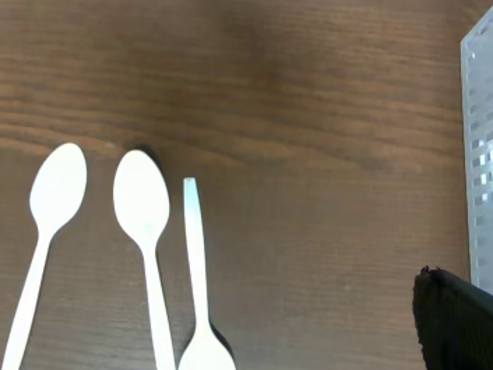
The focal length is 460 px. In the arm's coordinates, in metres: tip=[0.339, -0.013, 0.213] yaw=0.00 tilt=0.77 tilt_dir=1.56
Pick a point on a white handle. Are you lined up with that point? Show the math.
White handle: at (21, 326)
Where the gripper would land, going straight down: (192, 286)
Error right in the image ≈ -0.114 m
Error up in the image ≈ -0.026 m
Image right, in the arm's axes = (cos(yaw), sin(yaw)) = (cos(0.00), sin(0.00)) = (1.000, 0.000)
Image up, in the arm's axes = (-sin(yaw), cos(yaw)) = (0.000, 1.000)
Move = error right × image right + error up × image up = -0.114 × (1.000, 0.000) + (-0.026) × (0.000, 1.000) = (-0.114, -0.026) m
Goal = tip + move = (0.339, -0.013) + (-0.114, -0.026) = (0.225, -0.039) m
Length of the move = √((-0.114)² + (-0.026)²) = 0.117 m
Lined up (within 0.02 m)? 0.117 ≥ 0.02, so no
